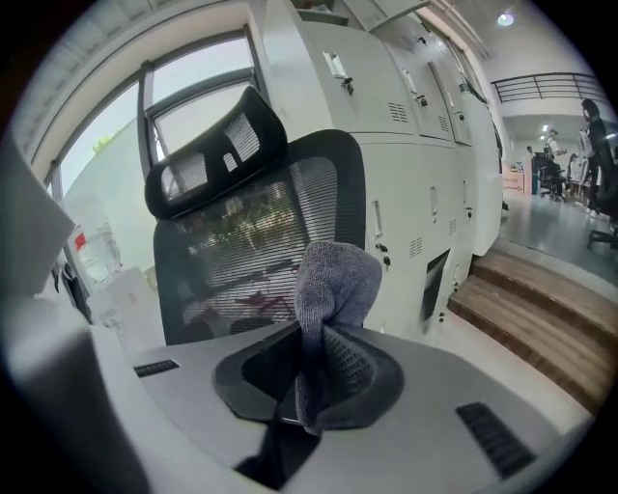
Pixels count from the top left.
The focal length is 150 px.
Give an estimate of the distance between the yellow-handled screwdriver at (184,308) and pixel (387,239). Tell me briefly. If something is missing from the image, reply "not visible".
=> not visible
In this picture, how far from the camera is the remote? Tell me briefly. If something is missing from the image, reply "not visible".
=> not visible
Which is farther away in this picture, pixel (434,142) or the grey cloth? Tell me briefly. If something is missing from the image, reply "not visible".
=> My answer is pixel (434,142).
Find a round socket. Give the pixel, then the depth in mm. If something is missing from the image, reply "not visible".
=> not visible
